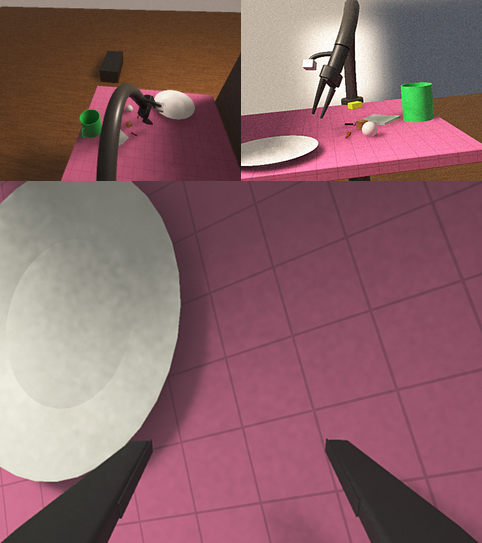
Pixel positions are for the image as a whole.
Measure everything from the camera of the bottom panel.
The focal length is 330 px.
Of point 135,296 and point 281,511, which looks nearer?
point 281,511

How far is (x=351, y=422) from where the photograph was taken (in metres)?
0.167

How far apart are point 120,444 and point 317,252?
6.31 inches

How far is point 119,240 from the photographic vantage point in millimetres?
222

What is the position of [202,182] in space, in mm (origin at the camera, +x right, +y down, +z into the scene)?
(-25, -117, 211)

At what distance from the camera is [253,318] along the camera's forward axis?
0.191 meters

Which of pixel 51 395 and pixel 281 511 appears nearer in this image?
pixel 281 511

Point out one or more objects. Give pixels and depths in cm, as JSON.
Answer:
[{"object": "plate", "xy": [75, 321], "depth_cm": 23.8}]

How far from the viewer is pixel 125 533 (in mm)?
213

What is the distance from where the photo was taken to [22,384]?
254mm

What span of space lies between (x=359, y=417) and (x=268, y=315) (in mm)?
74

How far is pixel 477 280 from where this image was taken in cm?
15.1

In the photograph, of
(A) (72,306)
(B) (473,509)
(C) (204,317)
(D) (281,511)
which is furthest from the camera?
(A) (72,306)

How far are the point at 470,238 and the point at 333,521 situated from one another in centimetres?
15.3

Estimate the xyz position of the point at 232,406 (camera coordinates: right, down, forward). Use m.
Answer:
(-0.005, 0.026, 0.192)

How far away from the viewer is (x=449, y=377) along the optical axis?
0.152 metres

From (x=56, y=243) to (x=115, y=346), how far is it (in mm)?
104

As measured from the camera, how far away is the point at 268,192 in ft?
0.635
